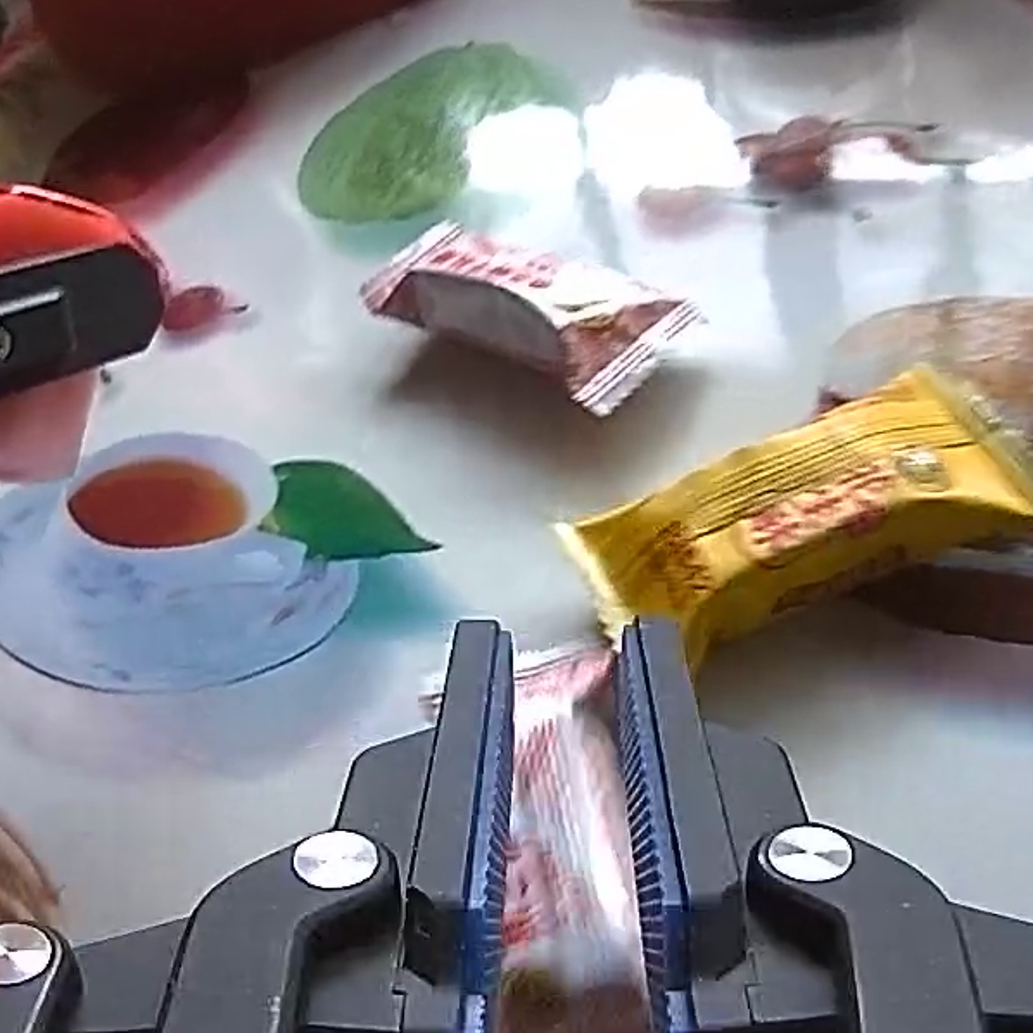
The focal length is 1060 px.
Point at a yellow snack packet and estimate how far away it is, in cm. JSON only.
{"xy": [906, 474], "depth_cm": 16.7}
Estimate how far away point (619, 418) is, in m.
0.21
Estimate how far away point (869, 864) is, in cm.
7.7
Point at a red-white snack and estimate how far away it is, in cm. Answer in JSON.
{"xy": [579, 325], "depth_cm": 21.2}
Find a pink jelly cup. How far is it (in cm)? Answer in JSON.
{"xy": [23, 441], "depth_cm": 15.0}
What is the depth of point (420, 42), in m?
0.35
